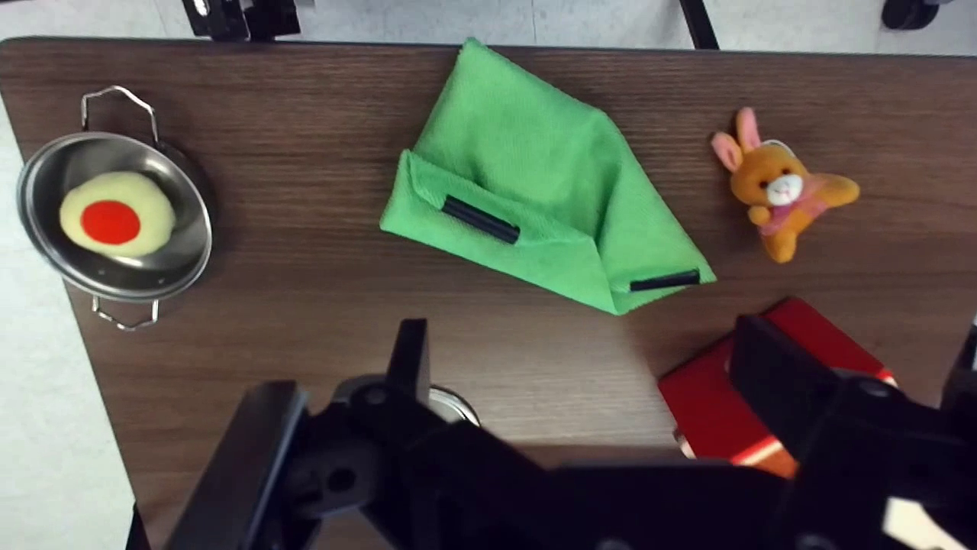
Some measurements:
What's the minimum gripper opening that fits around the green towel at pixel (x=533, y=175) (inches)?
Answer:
4.1 inches
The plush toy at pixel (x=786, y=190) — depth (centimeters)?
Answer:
30.1 centimeters
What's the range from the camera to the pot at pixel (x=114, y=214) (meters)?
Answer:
0.322 meters
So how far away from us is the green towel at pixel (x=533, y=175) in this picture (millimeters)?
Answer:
328 millimeters
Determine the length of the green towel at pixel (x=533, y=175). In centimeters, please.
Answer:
18.8 centimeters
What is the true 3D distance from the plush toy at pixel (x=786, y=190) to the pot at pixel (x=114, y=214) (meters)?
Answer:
0.376 meters
